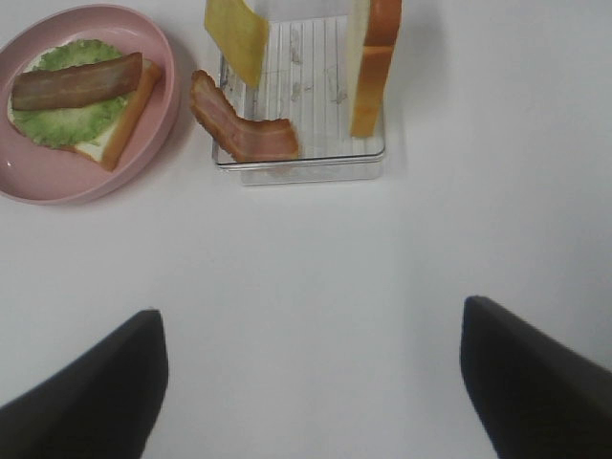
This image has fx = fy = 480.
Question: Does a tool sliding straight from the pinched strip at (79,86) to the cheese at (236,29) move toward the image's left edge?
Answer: no

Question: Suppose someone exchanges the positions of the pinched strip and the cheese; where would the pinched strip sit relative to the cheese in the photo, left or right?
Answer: right

